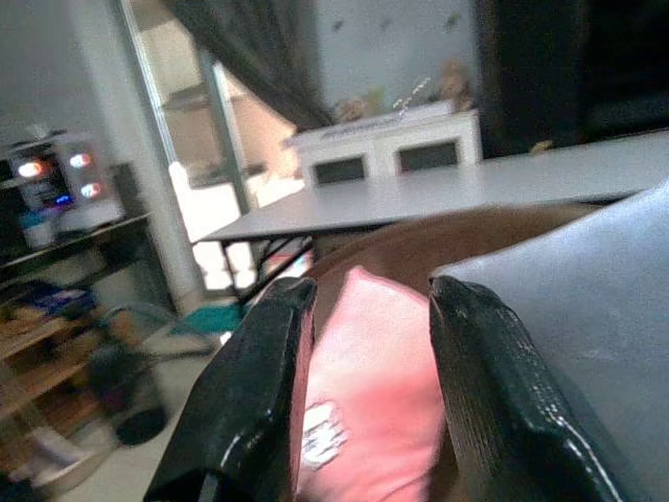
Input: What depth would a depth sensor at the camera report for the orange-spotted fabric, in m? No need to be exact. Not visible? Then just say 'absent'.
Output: absent
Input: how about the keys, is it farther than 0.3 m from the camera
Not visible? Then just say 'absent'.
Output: absent
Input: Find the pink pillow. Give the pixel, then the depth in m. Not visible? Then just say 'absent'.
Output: x=370, y=419, 0.59 m
